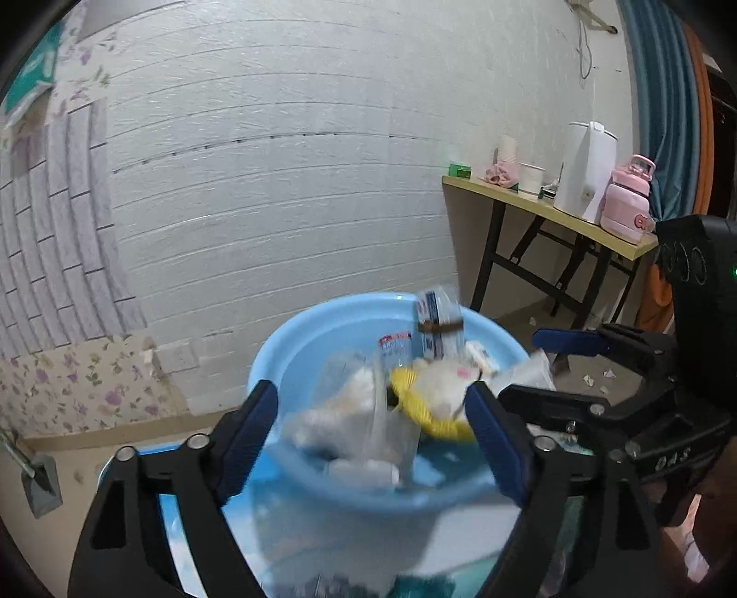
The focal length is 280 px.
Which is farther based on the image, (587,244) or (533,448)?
(587,244)

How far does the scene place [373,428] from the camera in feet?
0.504

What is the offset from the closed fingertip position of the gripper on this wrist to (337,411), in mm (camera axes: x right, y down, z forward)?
(-20, 28, 31)

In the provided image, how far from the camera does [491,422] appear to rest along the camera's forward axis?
0.084 m

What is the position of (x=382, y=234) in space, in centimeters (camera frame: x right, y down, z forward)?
(3.2, -20.7, 77.8)

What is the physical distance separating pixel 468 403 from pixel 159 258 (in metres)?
0.685

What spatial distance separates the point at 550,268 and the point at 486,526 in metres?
1.503

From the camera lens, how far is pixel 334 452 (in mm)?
151

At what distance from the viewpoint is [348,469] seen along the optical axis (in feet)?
0.463

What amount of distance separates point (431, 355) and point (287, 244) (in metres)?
0.504

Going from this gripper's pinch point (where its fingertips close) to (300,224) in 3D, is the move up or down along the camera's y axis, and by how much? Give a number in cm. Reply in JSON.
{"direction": "up", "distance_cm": 23.8}

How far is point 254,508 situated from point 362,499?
5.34 inches

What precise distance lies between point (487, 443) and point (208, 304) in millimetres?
713

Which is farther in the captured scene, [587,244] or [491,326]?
[587,244]

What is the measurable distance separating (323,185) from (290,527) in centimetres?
66.0

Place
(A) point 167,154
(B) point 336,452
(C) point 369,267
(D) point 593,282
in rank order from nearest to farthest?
(B) point 336,452 < (A) point 167,154 < (D) point 593,282 < (C) point 369,267

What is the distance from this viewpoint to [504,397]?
4.70 inches

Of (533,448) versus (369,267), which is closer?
(533,448)

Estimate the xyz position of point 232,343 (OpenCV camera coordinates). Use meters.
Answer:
(-0.386, 0.101, 0.722)

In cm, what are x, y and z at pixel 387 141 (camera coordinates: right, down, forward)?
(4.3, -42.8, 63.8)

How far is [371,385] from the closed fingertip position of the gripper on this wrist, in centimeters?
5.1

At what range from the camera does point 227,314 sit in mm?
672

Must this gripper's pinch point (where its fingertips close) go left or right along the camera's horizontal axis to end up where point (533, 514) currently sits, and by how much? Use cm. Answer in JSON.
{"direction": "right", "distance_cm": 3.8}

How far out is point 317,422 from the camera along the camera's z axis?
0.498 feet

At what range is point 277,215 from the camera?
2.017ft

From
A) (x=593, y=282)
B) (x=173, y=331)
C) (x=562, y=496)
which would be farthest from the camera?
(x=173, y=331)

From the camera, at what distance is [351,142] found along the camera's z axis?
59.9cm
